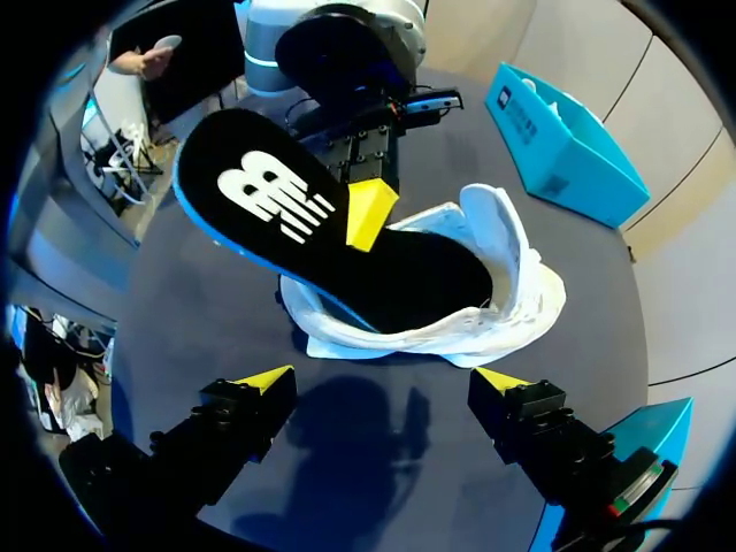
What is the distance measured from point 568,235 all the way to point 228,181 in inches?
18.04

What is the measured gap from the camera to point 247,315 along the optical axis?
9.00 inches

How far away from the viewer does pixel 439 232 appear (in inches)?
6.72

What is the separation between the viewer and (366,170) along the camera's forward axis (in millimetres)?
124

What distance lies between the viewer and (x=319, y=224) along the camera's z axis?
0.104 m

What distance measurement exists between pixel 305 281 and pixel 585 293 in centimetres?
40.0

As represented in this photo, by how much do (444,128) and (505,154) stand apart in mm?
130

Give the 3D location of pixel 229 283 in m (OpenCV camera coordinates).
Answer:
(-0.178, 0.000, 0.238)

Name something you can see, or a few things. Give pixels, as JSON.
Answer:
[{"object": "shoe", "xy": [499, 290]}]

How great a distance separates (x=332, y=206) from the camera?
11.1cm

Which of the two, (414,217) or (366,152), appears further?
(414,217)

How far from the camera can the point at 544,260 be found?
297 mm

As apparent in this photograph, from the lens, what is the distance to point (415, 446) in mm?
198

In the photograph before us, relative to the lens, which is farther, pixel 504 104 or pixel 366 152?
pixel 504 104

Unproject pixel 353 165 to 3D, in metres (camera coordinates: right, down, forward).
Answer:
(-0.018, -0.069, 0.130)

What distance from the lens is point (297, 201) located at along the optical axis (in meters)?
0.091

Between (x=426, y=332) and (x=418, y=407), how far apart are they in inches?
4.50

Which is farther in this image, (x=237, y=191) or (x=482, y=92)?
(x=482, y=92)
